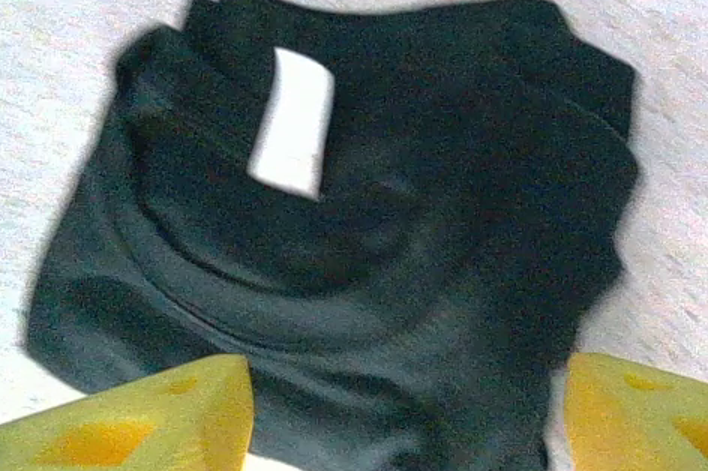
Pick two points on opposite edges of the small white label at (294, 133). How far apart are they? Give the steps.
True span ~ 4.5 cm
Opposite edges: (281, 189), (313, 60)
Apparent span = sqrt((313 - 281)**2 + (189 - 60)**2) = 133 px
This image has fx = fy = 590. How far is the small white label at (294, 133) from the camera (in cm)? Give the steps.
Depth = focal length * true span / apparent span = 590 * 4.5 / 133 = 20.0 cm
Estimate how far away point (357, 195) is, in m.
0.181
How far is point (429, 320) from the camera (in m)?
0.161
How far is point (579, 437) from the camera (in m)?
0.087
